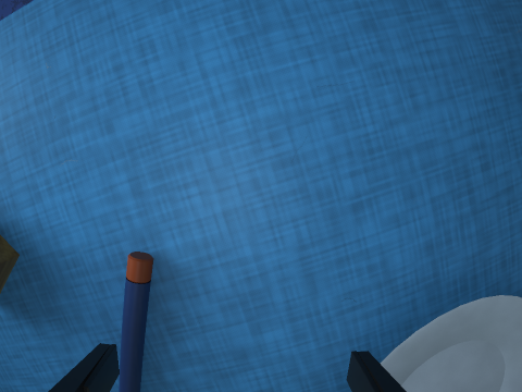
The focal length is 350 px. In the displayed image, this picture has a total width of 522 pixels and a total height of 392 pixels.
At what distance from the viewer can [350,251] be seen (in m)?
0.194

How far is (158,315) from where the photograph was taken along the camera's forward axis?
0.196m

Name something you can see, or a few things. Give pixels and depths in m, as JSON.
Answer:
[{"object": "marker", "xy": [134, 320], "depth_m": 0.181}]

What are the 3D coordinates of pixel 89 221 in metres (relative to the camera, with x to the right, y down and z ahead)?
(-0.098, 0.015, 0.187)

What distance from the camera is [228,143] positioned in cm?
18.4

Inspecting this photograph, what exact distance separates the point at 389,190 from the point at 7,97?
0.238m

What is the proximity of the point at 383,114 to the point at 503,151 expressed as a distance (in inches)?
3.50

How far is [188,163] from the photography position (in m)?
0.185

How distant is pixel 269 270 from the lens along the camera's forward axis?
7.64 inches

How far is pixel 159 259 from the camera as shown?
19.1 centimetres

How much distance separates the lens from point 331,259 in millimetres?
194

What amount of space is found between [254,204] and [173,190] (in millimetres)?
45

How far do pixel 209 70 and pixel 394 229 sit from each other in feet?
0.443

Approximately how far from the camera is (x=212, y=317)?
0.646ft

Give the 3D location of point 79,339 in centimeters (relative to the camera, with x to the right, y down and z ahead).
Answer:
(-11.7, 9.5, 19.7)
